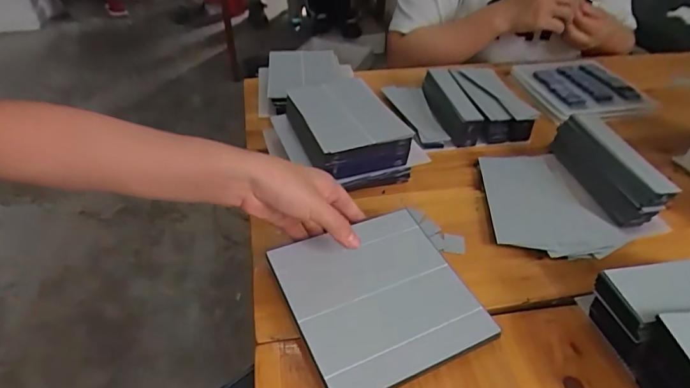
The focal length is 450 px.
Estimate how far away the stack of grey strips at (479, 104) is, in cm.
65.2
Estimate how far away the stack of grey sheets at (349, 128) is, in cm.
56.5
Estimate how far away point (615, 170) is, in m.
0.506
